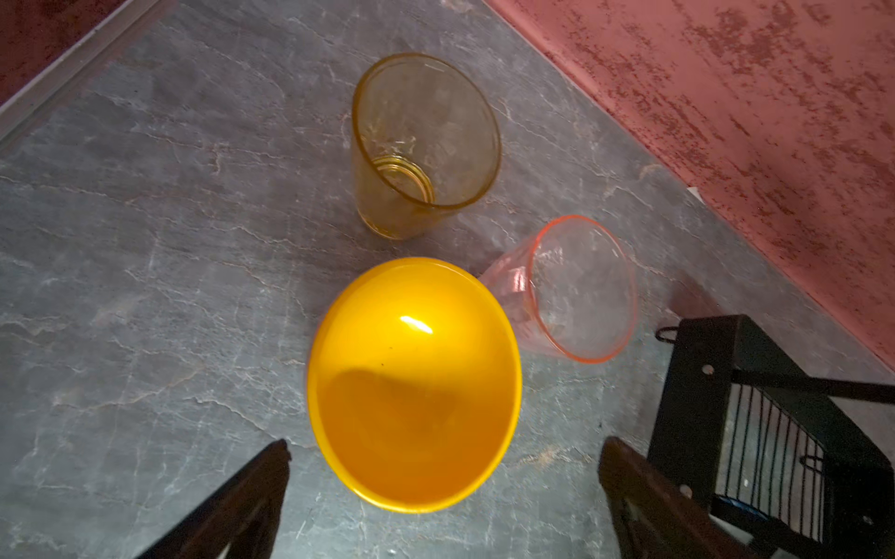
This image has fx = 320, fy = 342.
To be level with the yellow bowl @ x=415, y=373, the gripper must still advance 9.4 cm.
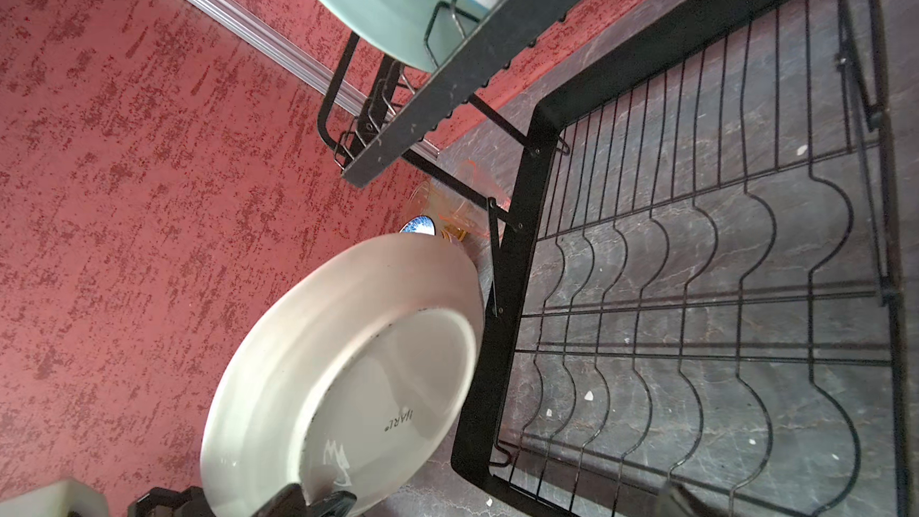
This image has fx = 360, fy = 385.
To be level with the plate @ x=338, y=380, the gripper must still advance 7.6 cm.
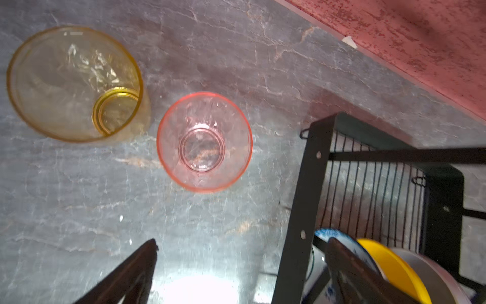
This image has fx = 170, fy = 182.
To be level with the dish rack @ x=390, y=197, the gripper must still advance 19.1 cm.
